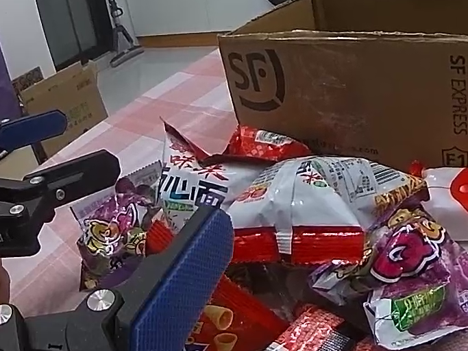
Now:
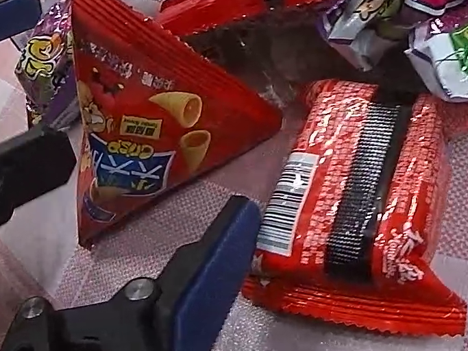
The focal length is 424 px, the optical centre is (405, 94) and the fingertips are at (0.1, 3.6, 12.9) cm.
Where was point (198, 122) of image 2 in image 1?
[229, 327]
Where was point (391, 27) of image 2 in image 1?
[359, 284]
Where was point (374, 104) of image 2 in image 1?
[335, 332]
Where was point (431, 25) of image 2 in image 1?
[383, 290]
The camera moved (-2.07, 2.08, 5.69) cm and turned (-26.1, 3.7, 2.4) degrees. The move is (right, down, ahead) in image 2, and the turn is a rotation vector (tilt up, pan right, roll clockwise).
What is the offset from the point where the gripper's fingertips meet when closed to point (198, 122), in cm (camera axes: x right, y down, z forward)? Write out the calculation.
In image 1: (229, 327)
Lens distortion: too large to triangulate
Depth ≈ 13.1 cm
Right of the camera ≈ -7.0 cm
Down from the camera ≈ 0.9 cm
From the fingertips = (right, down, depth) - fingertips = (-7.0, 0.9, 13.1) - (0.1, 3.6, 12.9) = (-7.1, -2.7, 0.2) cm
Between the fingers? no
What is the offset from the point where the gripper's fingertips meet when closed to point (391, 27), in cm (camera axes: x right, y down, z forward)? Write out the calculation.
In image 1: (359, 284)
Lens distortion: too large to triangulate
Depth ≈ 13.2 cm
Right of the camera = (x - centre x) × depth / focal length = (391 - 405) × 13.2 / 424 = -0.4 cm
Down from the camera = (y - centre y) × depth / focal length = (27 - 94) × 13.2 / 424 = -2.1 cm
From the fingertips = (right, down, depth) - fingertips = (-0.4, -2.1, 13.2) - (0.1, 3.6, 12.9) = (-0.5, -5.7, 0.3) cm
Between the fingers? no
